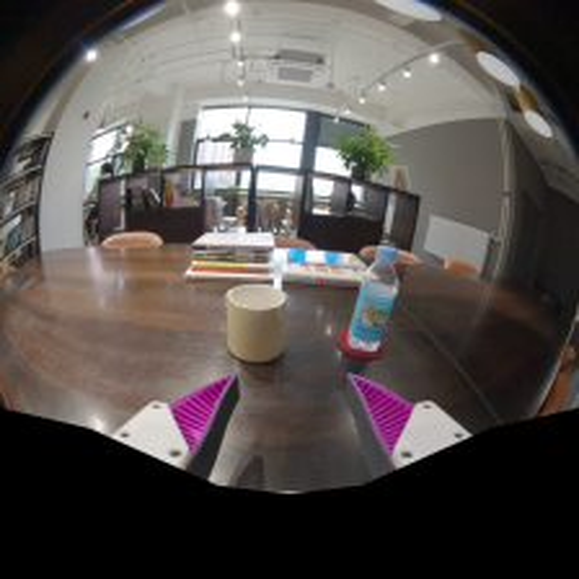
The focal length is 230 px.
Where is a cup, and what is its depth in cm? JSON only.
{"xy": [257, 316], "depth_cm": 28.4}
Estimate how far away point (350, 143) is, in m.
1.590
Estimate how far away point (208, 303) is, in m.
0.455
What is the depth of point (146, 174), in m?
1.408
